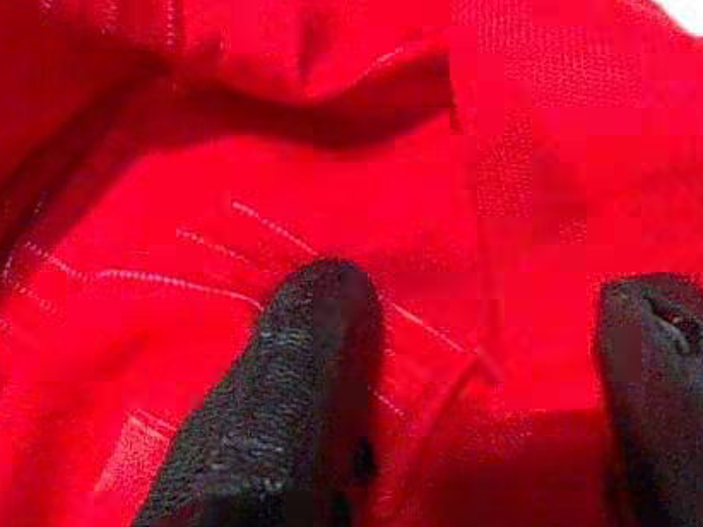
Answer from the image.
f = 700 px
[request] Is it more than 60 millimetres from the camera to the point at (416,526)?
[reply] yes
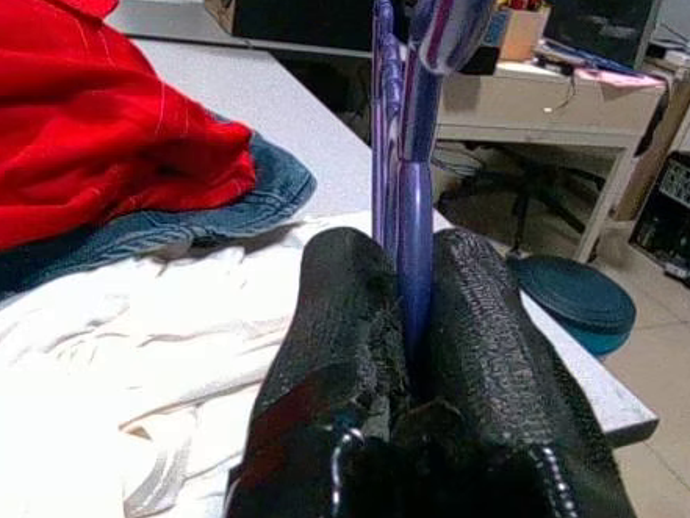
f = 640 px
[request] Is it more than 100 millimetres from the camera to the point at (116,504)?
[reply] yes
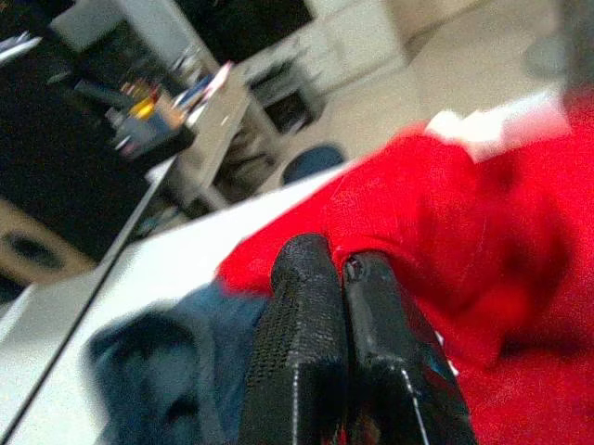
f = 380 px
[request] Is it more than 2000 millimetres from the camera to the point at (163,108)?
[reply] no
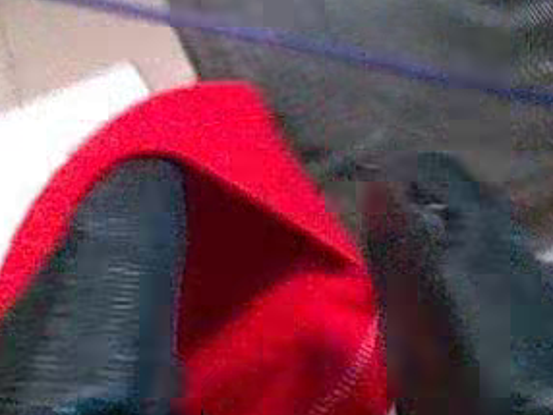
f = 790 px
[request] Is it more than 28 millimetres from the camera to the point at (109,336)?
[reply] yes
